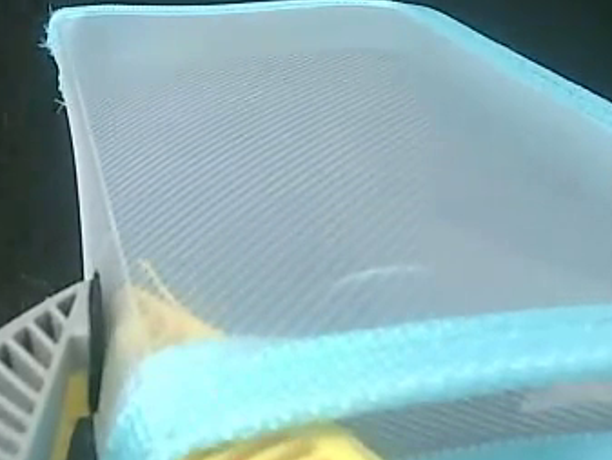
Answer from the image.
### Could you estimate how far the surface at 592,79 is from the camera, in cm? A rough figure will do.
Around 32 cm

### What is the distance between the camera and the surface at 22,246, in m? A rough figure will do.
Around 0.26 m

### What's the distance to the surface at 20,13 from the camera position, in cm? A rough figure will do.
Around 28 cm

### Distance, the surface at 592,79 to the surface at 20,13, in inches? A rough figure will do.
Around 8 in

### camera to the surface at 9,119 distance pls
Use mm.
Around 270 mm

